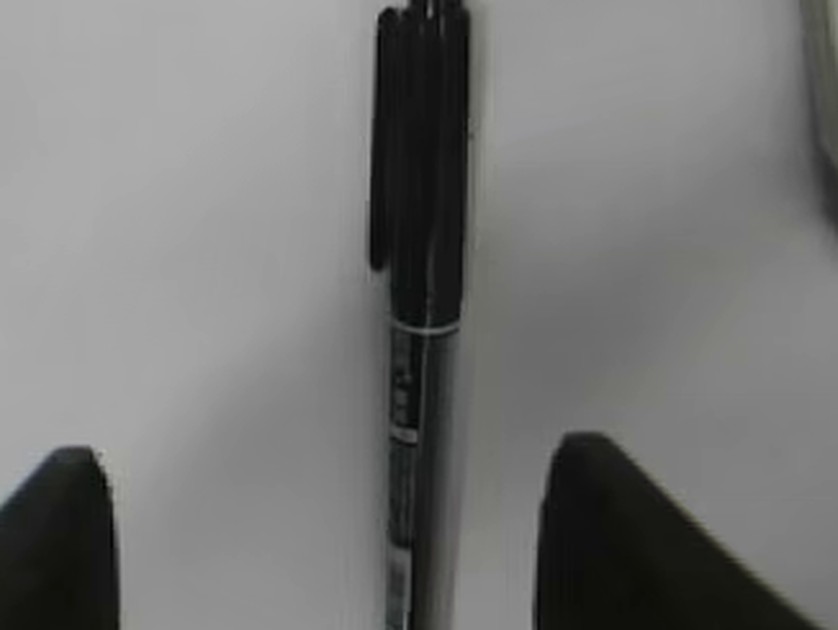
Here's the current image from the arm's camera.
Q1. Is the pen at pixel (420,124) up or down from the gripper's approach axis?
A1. up

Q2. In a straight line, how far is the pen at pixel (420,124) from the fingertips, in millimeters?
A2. 67 mm

